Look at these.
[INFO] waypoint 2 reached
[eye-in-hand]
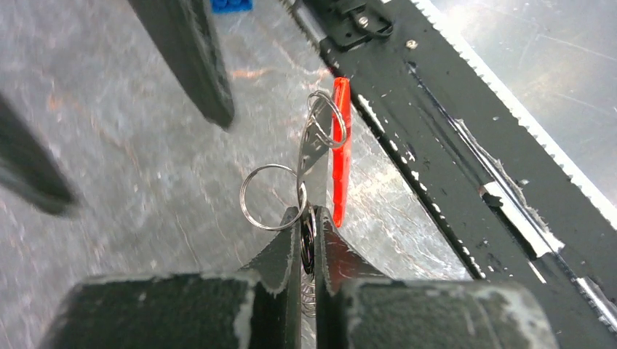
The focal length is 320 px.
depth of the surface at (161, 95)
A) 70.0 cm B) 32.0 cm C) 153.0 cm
B) 32.0 cm
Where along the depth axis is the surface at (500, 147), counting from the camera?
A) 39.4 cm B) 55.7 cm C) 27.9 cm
C) 27.9 cm
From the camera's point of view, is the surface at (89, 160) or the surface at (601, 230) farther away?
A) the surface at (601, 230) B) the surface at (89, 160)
B) the surface at (89, 160)
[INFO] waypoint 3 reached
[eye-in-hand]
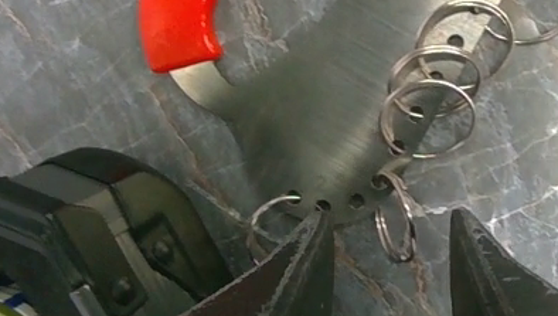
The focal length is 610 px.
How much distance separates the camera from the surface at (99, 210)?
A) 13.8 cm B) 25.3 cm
A) 13.8 cm
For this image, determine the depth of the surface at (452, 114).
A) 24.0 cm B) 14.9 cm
B) 14.9 cm
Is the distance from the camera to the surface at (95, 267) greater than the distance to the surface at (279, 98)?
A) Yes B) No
B) No
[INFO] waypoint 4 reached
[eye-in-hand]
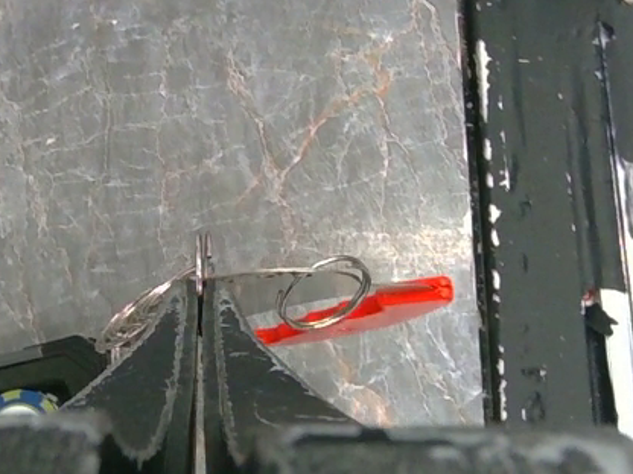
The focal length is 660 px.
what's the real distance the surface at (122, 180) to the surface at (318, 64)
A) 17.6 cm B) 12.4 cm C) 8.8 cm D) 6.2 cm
B) 12.4 cm
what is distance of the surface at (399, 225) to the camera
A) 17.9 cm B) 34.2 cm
B) 34.2 cm
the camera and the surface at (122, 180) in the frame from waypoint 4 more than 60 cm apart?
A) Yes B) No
B) No
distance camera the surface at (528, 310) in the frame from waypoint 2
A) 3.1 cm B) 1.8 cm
A) 3.1 cm
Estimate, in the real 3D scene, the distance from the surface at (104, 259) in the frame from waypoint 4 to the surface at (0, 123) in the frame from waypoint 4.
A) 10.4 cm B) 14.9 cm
A) 10.4 cm
